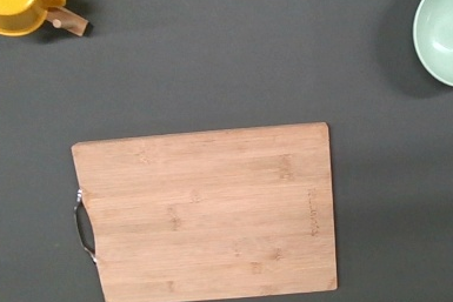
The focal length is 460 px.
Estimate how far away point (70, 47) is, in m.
0.562
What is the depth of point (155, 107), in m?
0.583
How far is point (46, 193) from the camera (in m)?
0.612
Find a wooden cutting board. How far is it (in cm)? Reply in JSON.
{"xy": [214, 214], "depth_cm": 61.1}
